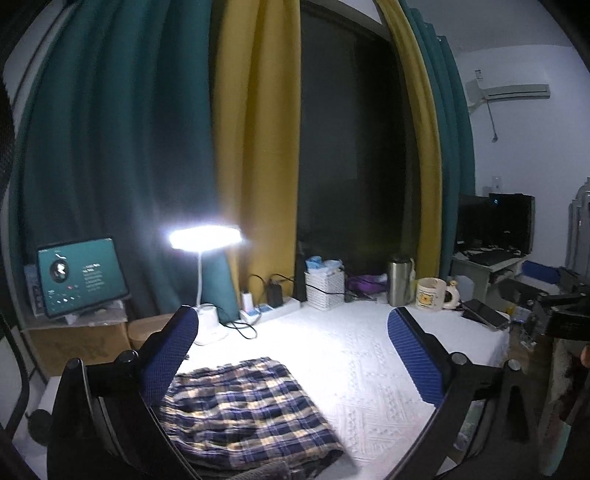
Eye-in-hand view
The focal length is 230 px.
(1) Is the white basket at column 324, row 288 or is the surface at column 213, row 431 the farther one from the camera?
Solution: white basket at column 324, row 288
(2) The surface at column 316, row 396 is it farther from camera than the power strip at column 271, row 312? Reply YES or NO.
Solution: NO.
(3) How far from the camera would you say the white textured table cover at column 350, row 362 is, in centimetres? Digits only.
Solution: 43.2
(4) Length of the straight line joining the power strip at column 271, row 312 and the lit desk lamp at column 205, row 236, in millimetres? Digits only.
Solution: 329
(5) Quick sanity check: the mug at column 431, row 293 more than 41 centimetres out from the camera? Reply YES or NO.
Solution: YES.
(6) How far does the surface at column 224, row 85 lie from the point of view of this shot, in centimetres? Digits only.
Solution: 43.8
